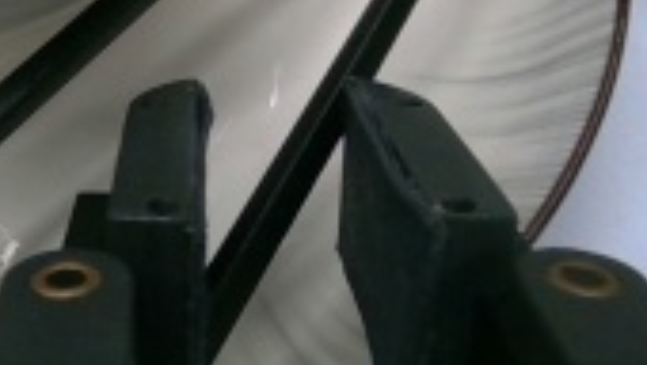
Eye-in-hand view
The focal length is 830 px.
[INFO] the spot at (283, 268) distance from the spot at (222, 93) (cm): 3.6
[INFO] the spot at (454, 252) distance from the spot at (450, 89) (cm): 7.2
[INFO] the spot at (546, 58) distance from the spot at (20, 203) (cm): 8.7
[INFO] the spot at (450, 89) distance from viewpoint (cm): 14.0
